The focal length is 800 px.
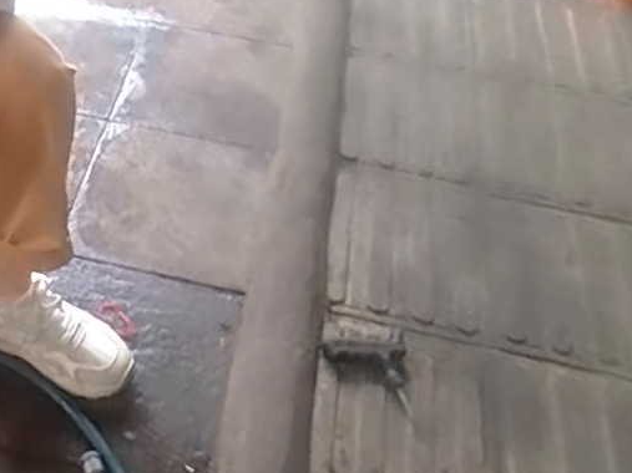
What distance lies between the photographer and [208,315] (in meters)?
1.02

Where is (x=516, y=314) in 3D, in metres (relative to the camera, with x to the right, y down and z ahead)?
(0.248, 0.102, 1.141)

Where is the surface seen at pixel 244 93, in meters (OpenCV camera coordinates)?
(-0.121, -0.234, 1.339)

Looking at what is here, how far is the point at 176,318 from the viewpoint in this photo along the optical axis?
1012 millimetres

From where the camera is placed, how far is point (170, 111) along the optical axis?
1279mm

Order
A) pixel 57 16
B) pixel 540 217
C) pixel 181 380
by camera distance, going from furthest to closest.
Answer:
pixel 57 16 → pixel 540 217 → pixel 181 380

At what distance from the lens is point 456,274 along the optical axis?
3.827 ft

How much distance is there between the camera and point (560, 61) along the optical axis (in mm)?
1504

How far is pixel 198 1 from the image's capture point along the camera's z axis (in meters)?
1.48

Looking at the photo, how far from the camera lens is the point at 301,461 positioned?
3.002 feet

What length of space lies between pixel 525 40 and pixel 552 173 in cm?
32.5

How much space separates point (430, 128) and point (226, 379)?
23.12 inches

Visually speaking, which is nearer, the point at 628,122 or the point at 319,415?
the point at 319,415

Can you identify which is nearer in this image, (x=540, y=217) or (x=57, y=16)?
(x=540, y=217)

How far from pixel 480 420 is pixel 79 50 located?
2.802 ft

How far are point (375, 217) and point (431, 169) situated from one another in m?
0.14

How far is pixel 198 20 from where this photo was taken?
57.02 inches

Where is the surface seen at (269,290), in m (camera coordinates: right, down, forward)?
(-0.063, 0.070, 1.055)

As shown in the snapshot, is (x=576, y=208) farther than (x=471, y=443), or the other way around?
(x=576, y=208)

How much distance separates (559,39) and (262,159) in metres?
0.63

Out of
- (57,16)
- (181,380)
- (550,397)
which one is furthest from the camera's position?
(57,16)

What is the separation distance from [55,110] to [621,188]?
96.3 cm

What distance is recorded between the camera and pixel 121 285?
1029 millimetres
